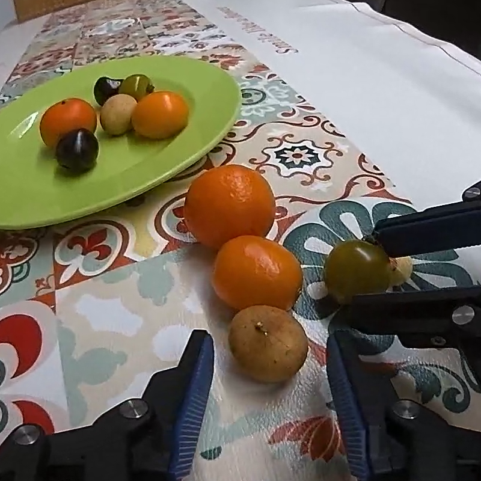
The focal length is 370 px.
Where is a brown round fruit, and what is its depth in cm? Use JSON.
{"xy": [268, 341], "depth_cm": 11.7}
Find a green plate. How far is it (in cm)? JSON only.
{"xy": [8, 181], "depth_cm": 19.9}
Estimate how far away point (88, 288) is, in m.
0.157
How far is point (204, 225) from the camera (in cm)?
15.0
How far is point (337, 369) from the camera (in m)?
0.106
